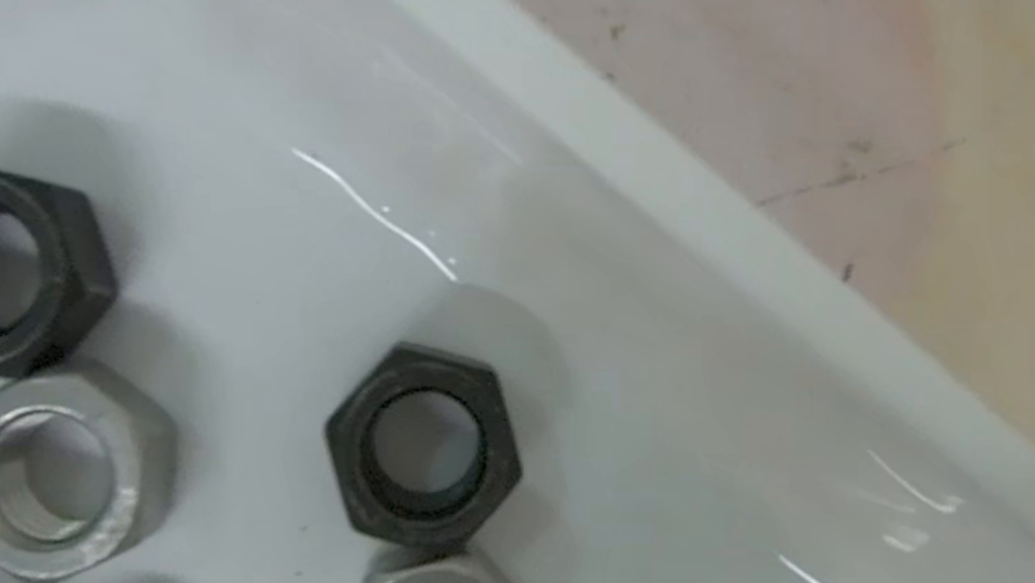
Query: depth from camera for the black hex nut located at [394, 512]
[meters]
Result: 0.124 m
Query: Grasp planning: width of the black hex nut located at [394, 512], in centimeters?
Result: 2.3 cm
